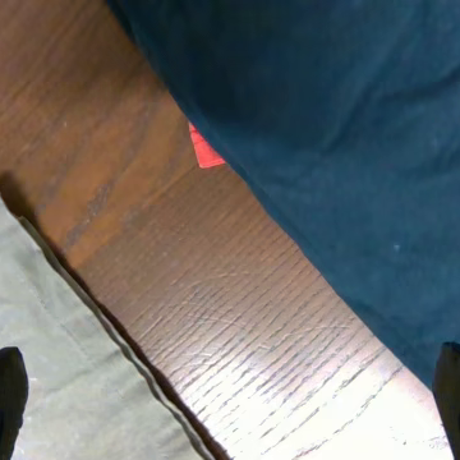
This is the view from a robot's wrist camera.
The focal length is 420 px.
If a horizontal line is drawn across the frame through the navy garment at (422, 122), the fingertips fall below it.
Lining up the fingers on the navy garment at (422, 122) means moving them 9.6 cm to the right and 3.4 cm up.
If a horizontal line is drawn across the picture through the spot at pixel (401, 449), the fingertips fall above it.
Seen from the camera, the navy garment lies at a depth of 20.3 cm.
